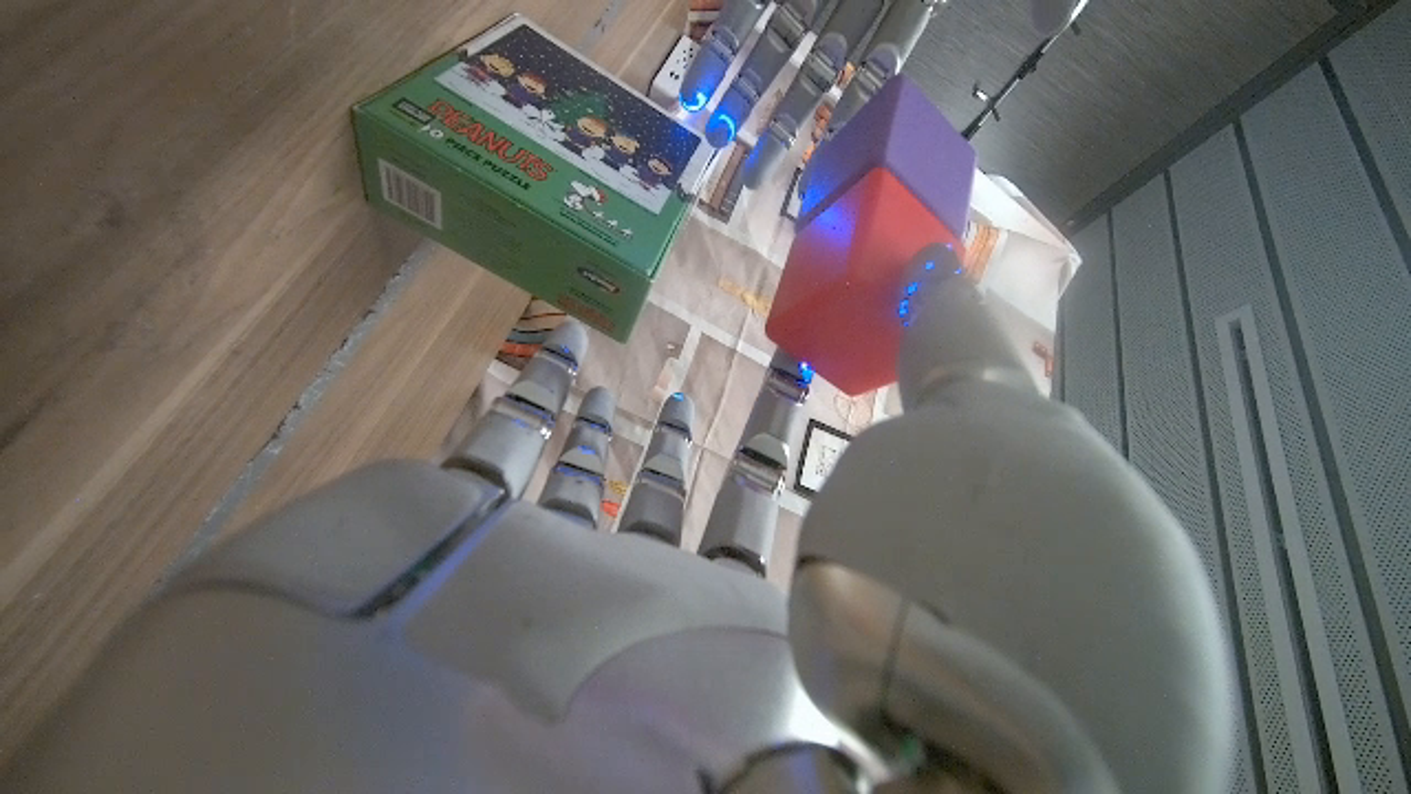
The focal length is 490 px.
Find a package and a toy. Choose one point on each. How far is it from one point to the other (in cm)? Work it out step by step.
Package: pixel (530, 164), depth ~ 25.5 cm
Toy: pixel (874, 204), depth ~ 13.2 cm
Difference in the image plane ~ 15.4 cm
Depth difference = 25.5 - 13.2 = 12.3 cm
Straight-line distance = sqrt(difference in the image plane**2 + depth difference**2) = sqrt(15.4**2 + 12.3**2) = 19.7 cm
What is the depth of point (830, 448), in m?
0.684
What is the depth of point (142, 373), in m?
0.186
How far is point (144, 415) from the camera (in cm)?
19.4
